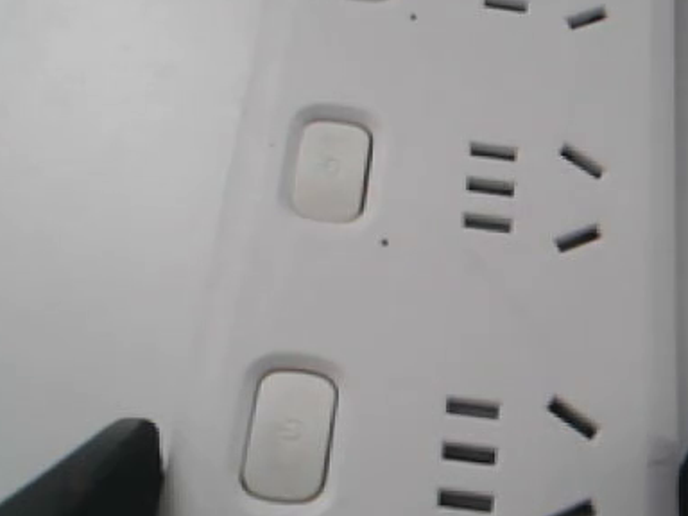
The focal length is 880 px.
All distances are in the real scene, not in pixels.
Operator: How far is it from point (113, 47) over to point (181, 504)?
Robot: 11 cm
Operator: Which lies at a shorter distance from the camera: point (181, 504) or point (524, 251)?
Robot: Point (181, 504)
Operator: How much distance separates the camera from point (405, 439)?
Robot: 11 cm
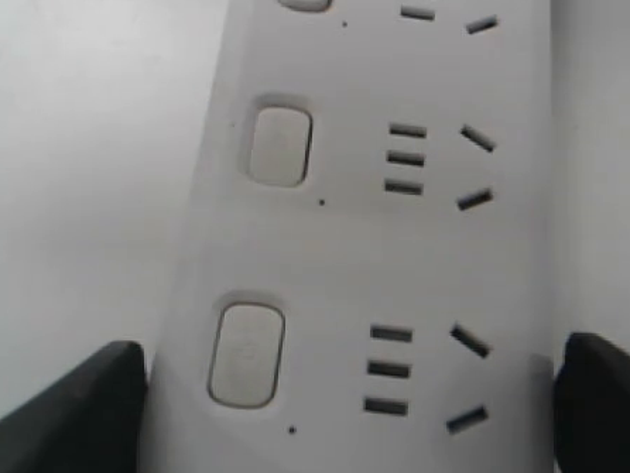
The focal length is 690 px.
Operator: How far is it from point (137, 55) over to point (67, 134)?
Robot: 3 cm
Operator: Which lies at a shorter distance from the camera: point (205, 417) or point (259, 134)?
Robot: Point (205, 417)
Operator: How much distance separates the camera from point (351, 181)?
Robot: 12 cm
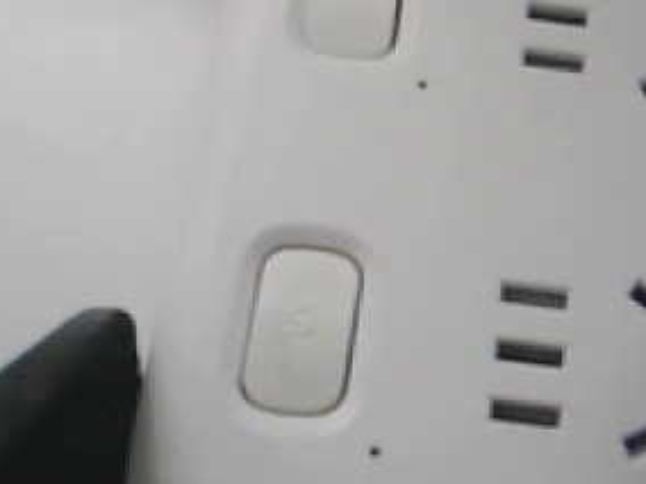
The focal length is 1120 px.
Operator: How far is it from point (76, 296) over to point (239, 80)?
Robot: 5 cm
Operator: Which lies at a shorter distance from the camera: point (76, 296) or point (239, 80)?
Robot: Point (239, 80)
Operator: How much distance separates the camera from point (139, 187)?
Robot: 16 cm
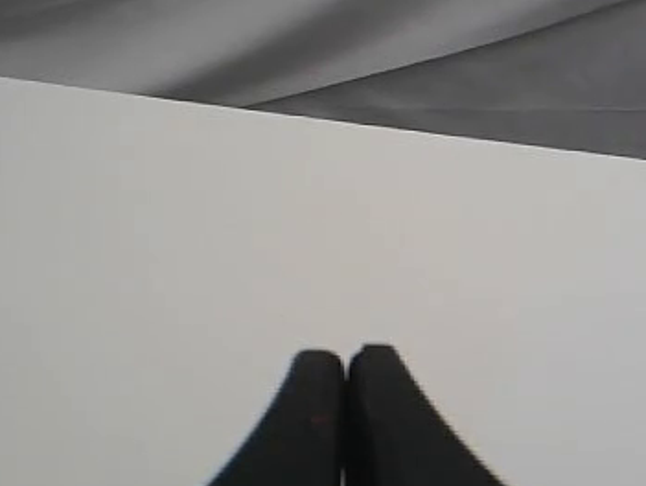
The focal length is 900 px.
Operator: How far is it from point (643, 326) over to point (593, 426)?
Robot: 10 cm
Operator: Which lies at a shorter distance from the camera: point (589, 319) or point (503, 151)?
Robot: Point (589, 319)
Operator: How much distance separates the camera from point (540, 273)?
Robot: 55 cm
